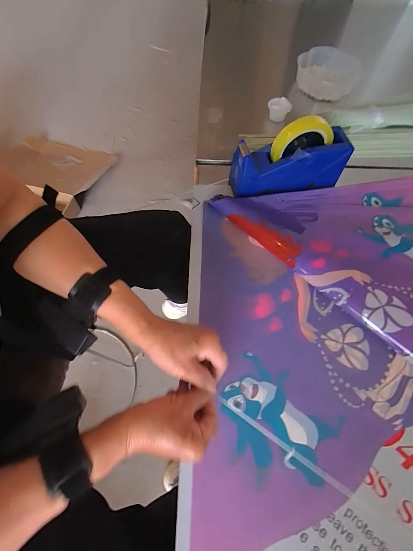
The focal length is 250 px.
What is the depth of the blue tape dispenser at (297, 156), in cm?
45.5
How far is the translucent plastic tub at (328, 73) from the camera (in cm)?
63.6
